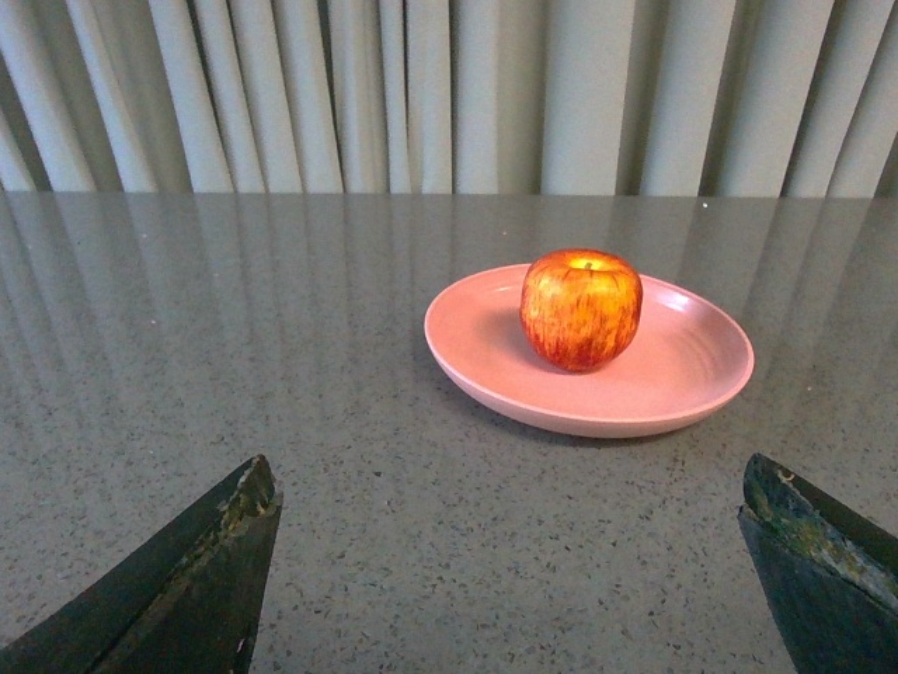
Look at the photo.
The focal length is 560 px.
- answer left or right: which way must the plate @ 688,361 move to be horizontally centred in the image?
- Left.
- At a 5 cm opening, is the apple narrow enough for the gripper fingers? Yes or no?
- No.
